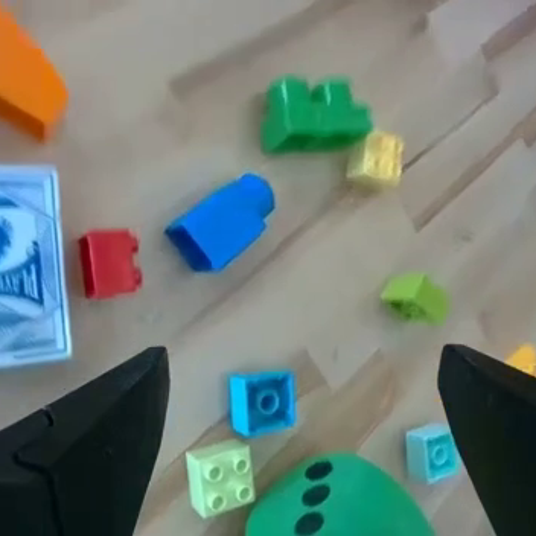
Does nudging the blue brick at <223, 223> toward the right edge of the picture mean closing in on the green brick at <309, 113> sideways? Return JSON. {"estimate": "yes"}
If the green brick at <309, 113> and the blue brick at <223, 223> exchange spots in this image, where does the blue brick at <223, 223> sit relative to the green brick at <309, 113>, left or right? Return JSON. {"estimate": "right"}
